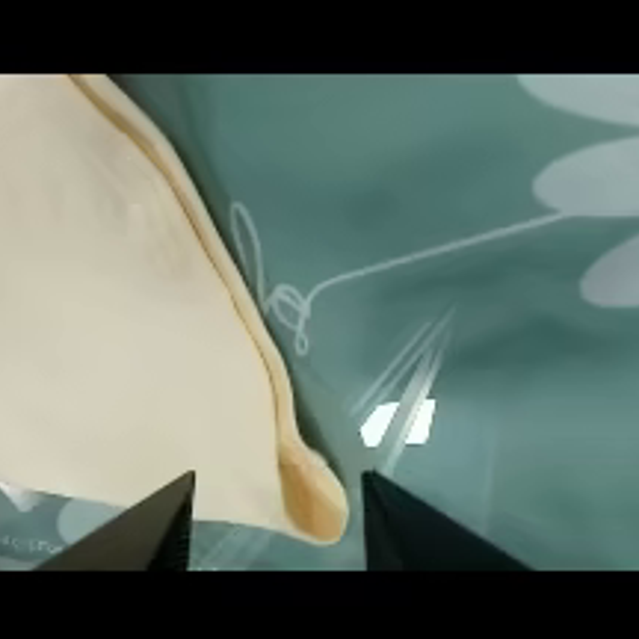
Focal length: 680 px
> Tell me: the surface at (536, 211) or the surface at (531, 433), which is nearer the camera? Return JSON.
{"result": "surface at (536, 211)"}
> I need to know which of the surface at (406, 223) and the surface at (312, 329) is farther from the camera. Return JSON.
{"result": "surface at (312, 329)"}
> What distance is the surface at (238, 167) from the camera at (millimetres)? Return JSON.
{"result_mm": 174}
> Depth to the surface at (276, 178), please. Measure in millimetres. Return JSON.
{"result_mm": 171}
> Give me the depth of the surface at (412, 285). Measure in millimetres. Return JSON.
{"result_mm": 168}
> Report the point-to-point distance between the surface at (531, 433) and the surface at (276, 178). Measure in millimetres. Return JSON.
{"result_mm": 91}
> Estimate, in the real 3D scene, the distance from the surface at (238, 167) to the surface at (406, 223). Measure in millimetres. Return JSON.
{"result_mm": 47}
